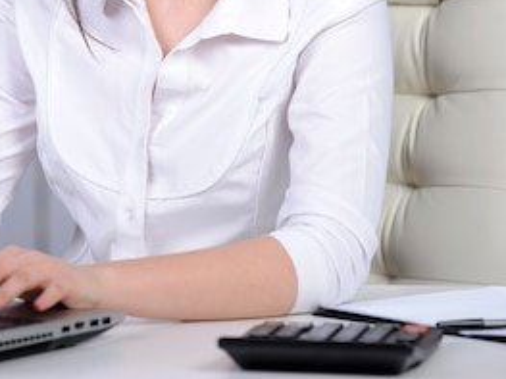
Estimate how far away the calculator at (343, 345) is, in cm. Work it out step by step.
Edges: (217, 342), (435, 350)
True span: about 15.4 cm
Span in the image = sqrt((435 - 217)^2 + (350 - 342)^2) = 218 px
Focal length: about 2980 px
Depth = focal length * true span / span in the image = 2980 * 15.4 / 218 = 210.5 cm
